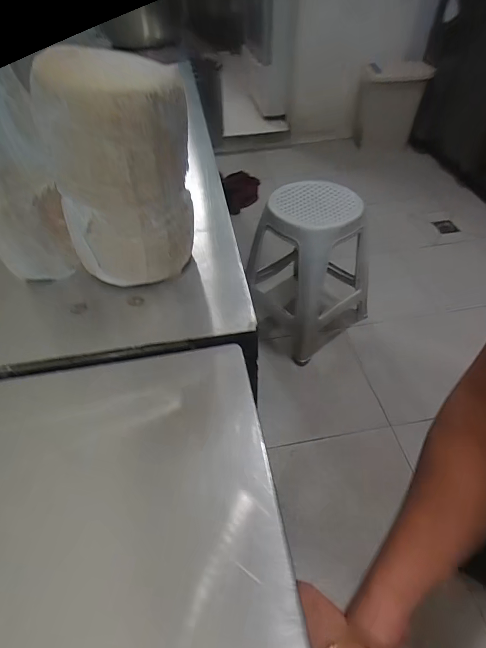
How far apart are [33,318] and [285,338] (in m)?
0.993

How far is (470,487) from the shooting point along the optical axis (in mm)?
318

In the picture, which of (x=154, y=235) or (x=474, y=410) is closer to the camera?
(x=154, y=235)

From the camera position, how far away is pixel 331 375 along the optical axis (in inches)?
47.22

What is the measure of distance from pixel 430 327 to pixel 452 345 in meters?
0.092

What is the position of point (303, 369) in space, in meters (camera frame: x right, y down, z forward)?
(0.203, 0.152, 1.192)

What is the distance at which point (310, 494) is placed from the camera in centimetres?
92.3

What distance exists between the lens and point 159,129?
0.232 meters

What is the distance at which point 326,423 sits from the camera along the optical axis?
1.146 metres

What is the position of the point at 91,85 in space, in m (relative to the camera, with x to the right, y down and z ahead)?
(-0.088, -0.139, 0.208)

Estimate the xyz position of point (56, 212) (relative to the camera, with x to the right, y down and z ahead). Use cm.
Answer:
(-15.1, -9.0, 28.8)

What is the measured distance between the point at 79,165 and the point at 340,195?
0.944 m

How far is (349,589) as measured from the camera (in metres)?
0.730

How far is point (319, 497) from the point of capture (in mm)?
920

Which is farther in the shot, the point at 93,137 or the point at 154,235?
the point at 154,235

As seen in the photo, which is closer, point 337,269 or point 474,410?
point 474,410

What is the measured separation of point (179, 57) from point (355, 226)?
2.354ft

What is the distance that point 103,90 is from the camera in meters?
0.209

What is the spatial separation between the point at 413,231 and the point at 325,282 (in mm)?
654

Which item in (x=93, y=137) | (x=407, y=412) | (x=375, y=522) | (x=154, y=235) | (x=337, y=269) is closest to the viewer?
(x=93, y=137)

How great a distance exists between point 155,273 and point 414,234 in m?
1.627

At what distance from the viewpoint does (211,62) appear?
56.34 inches

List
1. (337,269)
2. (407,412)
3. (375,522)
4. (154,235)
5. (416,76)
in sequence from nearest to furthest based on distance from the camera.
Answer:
(154,235), (375,522), (407,412), (337,269), (416,76)
